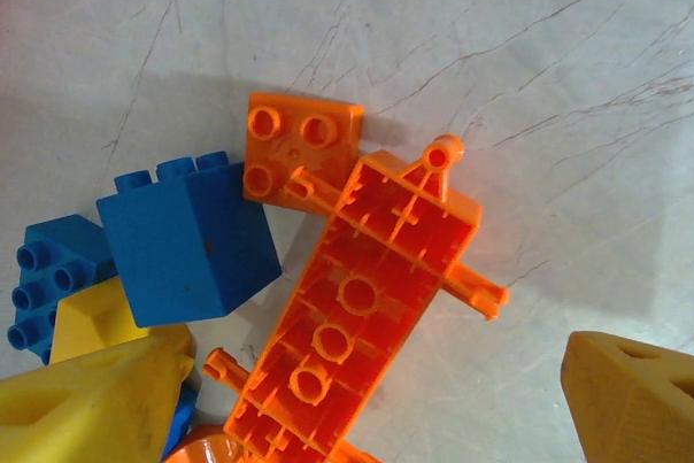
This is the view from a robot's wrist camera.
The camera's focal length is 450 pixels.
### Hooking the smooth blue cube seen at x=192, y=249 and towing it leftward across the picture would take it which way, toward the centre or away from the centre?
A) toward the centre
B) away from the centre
B

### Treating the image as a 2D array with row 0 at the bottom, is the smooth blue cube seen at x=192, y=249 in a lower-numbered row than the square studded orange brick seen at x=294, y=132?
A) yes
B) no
A

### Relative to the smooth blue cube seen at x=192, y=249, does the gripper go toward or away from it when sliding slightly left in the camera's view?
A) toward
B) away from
A

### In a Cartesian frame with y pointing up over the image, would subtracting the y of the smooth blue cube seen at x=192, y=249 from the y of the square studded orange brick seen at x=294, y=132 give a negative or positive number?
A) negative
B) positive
B

